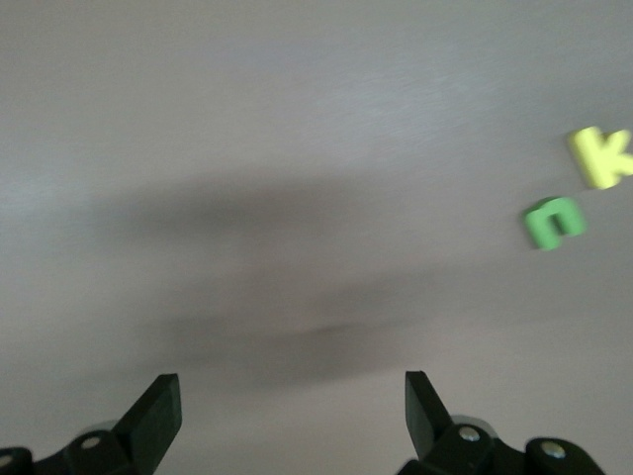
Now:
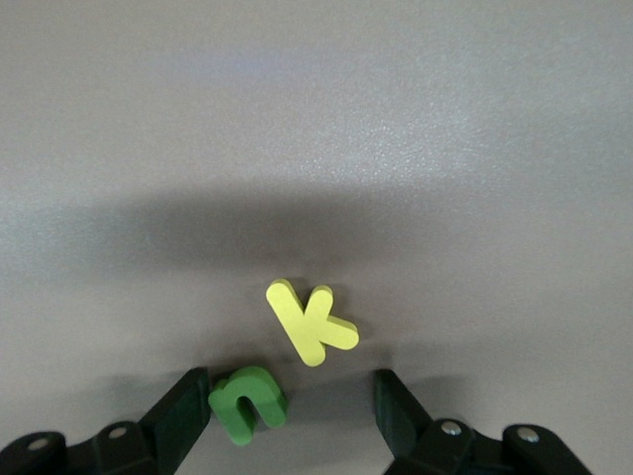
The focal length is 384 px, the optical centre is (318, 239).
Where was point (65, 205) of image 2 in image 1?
[439, 76]
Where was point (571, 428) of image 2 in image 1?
out of view
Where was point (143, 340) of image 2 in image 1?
[488, 176]
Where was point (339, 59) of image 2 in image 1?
out of view
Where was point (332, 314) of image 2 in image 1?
[626, 147]
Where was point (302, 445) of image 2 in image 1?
[594, 247]
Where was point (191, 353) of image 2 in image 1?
[522, 183]
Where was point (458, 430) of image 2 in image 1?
on the gripper
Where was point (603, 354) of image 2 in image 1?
out of view
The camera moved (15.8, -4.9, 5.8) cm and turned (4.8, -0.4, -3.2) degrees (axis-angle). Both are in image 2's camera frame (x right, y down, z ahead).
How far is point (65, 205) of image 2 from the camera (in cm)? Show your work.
Match in image 1: (439, 76)
Lens distortion: small
Without the rotation = (439, 76) rotated by (-4.8, 0.4, 3.2) degrees = (446, 119)
Parallax in x = 446 − 65 = 381 px
Pixels from centre = 446 − 318 = 128 px
Depth = (focal length × move right − pixels from centre × move ahead) / parallax = (384 × 15.8 − 128 × 5.8) / 381 = (6067.2 − 742.4) / 381 = 5324.8 / 381 = 14.0 cm
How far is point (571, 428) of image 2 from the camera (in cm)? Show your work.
Match in image 1: out of view, so can't triangulate
Depth by eye ≈ 14.4 cm
